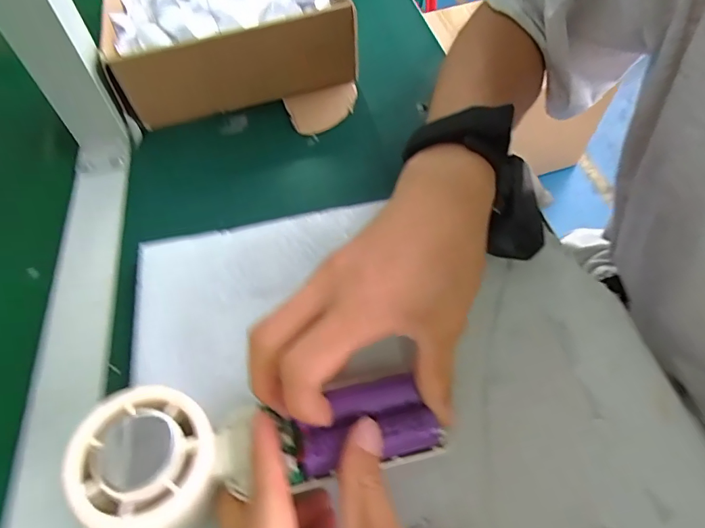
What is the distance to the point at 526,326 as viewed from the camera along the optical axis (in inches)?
10.67

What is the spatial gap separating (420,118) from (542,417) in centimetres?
25.0

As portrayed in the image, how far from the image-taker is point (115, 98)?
342 millimetres

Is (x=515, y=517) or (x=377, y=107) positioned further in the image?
(x=377, y=107)

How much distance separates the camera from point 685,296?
24.7 centimetres

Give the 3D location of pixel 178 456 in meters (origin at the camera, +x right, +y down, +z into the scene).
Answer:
(-0.072, 0.078, 0.188)

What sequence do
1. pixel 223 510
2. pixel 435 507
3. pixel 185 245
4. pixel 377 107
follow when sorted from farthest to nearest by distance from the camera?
pixel 377 107, pixel 185 245, pixel 435 507, pixel 223 510

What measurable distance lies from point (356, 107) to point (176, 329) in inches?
9.24

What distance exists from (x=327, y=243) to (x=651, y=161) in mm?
202

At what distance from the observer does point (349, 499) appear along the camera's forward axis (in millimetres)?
187

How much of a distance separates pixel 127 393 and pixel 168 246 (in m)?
0.124

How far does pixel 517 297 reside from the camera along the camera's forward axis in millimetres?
280

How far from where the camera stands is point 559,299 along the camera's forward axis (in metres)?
0.279

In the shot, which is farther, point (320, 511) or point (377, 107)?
point (377, 107)

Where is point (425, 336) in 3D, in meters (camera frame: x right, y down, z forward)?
(0.033, 0.033, 0.217)

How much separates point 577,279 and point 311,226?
0.169 metres

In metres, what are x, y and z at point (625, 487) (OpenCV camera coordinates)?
(0.124, 0.101, 0.225)

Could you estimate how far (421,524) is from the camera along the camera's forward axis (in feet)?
0.742

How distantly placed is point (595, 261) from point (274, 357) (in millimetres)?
348

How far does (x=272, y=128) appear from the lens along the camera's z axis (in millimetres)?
373

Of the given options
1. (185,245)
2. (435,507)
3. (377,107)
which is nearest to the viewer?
(435,507)

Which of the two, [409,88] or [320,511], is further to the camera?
[409,88]

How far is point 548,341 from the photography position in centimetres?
26.7
